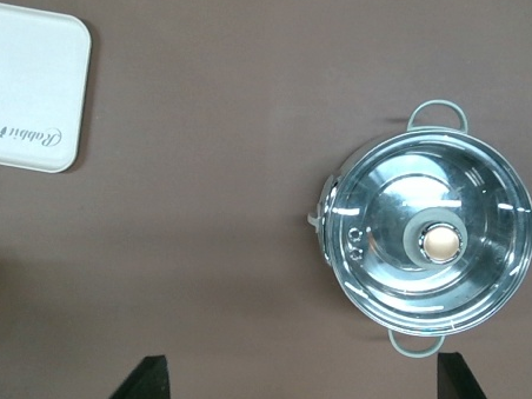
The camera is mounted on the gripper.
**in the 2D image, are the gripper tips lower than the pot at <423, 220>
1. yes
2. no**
1

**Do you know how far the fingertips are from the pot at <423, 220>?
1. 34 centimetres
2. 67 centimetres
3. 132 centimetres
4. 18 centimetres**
1

